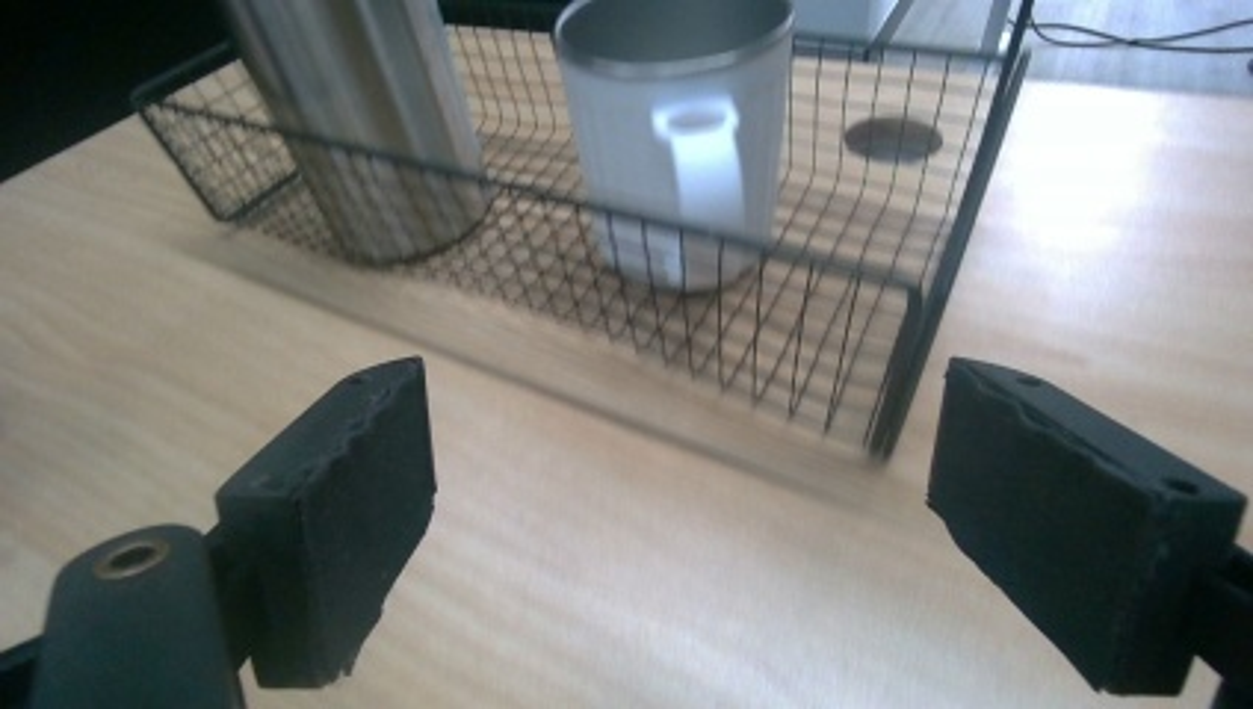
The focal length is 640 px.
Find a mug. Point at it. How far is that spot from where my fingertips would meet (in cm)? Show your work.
Where the fingertips would meet: at (676, 391), depth: about 11.2 cm
Mug: at (675, 66), depth: about 20.0 cm
Forward = object depth - fingertip depth = 20.0 - 11.2 = 8.8 cm
Right of the fingertips: about 0.7 cm
Down from the fingertips: about -9.6 cm
Straight-line distance = sqrt(forward^2 + right^2 + down^2) = sqrt(8.8^2 + 0.7^2 + (-9.6)^2) = 13.0 cm
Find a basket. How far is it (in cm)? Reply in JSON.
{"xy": [808, 335], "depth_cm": 25.6}
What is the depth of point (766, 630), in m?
0.18
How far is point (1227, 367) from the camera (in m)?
0.22
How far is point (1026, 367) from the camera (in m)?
0.23
